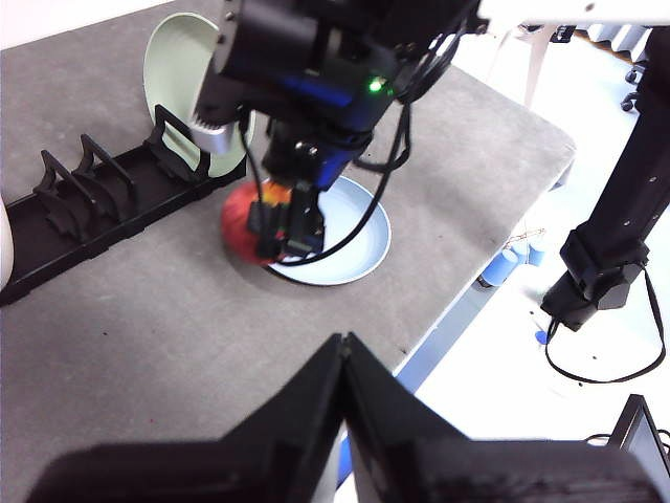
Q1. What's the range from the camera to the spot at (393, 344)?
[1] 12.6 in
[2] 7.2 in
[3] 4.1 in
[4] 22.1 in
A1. 4

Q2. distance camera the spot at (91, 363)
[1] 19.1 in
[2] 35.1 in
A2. 1

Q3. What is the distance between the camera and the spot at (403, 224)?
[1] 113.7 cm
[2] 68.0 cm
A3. 2

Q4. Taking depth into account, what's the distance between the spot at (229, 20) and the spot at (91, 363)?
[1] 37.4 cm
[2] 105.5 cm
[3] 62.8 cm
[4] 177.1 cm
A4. 1

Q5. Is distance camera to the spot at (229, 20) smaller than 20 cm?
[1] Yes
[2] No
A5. 2

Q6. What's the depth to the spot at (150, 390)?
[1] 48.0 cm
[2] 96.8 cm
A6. 1

